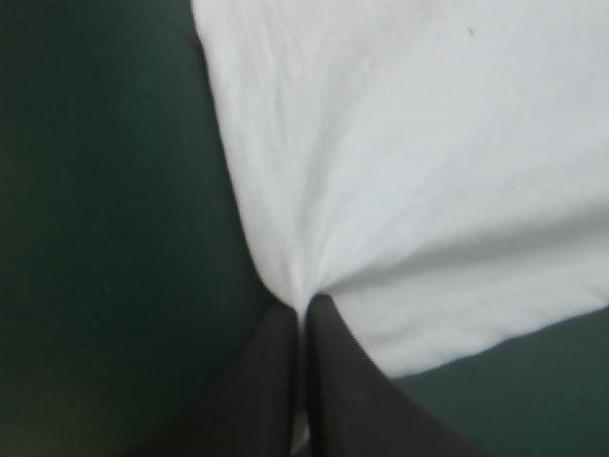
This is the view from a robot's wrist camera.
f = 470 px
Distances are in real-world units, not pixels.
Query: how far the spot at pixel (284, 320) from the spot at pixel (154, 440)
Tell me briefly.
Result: Looks like 4.4 centimetres.
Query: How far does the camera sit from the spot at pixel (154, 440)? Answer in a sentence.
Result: It's 6.1 centimetres away.
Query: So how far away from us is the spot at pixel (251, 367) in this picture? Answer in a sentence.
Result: I'd estimate 8.4 centimetres.
